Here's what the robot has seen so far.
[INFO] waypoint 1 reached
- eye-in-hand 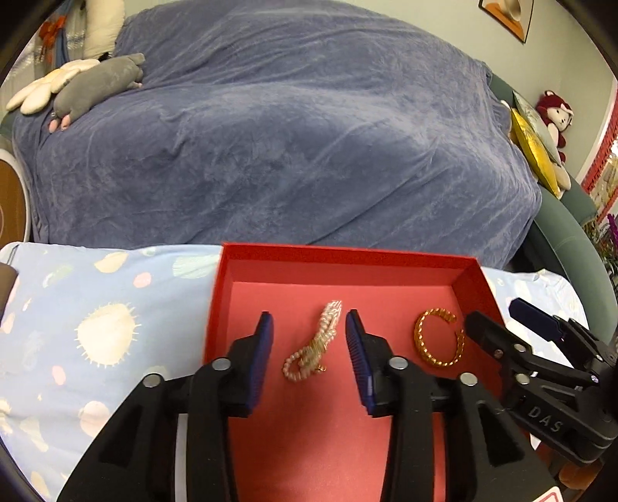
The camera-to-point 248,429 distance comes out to 13.1 cm.
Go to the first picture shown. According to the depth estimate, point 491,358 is 16.6 cm from the camera.
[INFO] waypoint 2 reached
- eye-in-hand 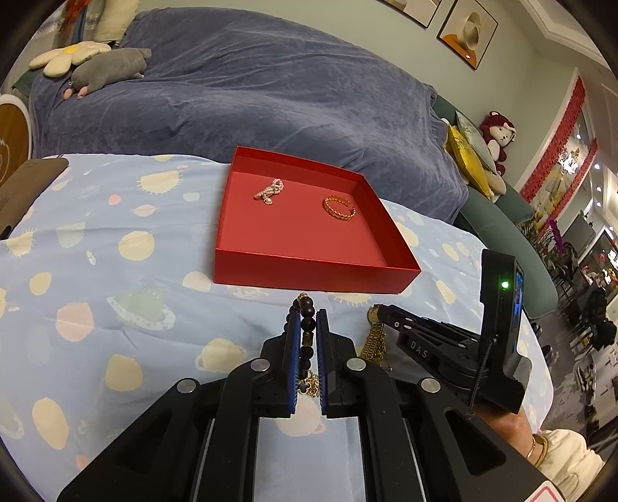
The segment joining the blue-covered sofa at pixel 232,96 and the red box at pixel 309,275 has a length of 88.3 cm.
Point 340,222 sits 38.1 cm from the camera.
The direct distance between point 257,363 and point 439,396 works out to 6.1 cm.
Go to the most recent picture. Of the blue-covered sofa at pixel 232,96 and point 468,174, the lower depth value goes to the blue-covered sofa at pixel 232,96.
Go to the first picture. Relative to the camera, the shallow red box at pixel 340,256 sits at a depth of 18.7 cm.
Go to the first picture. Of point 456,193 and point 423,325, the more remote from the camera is point 456,193.
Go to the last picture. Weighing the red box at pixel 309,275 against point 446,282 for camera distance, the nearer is the red box at pixel 309,275.
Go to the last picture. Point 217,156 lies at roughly 72.8 cm from the camera.
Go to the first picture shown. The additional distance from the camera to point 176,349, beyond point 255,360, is 7.2 cm.
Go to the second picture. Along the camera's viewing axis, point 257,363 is 7.6 cm out.
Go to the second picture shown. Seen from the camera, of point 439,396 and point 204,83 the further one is point 204,83.
